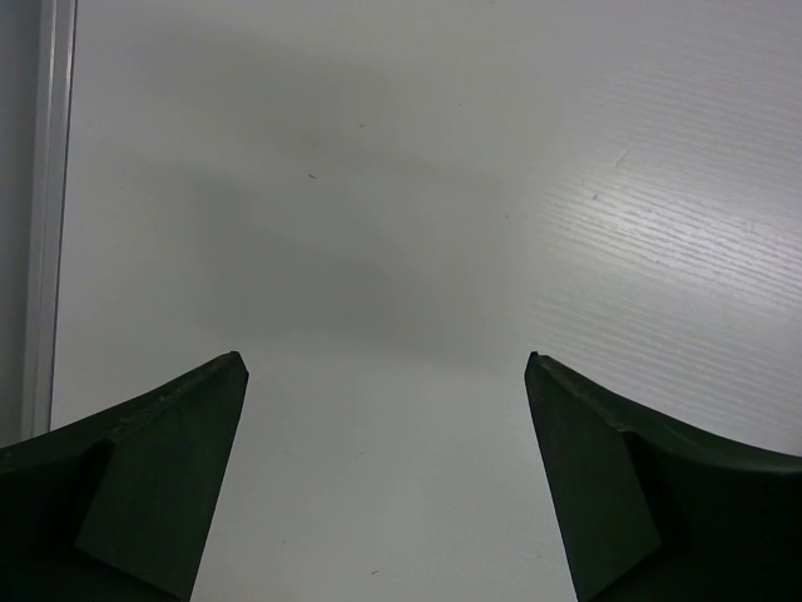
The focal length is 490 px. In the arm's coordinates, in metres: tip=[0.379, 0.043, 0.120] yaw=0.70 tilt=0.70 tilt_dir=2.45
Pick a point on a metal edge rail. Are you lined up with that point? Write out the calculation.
Metal edge rail: at (50, 188)
Going straight down, the gripper lands at: (423, 296)
Offset right in the image: about -0.218 m
Offset up in the image: about 0.059 m
Image right, in the arm's axes = (cos(yaw), sin(yaw)) = (cos(0.70), sin(0.70)) = (0.765, 0.644)
Image up, in the arm's axes = (-sin(yaw), cos(yaw)) = (-0.644, 0.765)
Move = offset right * image right + offset up * image up = -0.218 * (0.765, 0.644) + 0.059 * (-0.644, 0.765) = (-0.205, -0.095) m
Goal = tip + move = (0.379, 0.043) + (-0.205, -0.095) = (0.174, -0.052) m
Length of the move = sqrt((-0.205)^2 + (-0.095)^2) = 0.226 m
Lined up (within 0.02 m)? 0.226 >= 0.02, so no
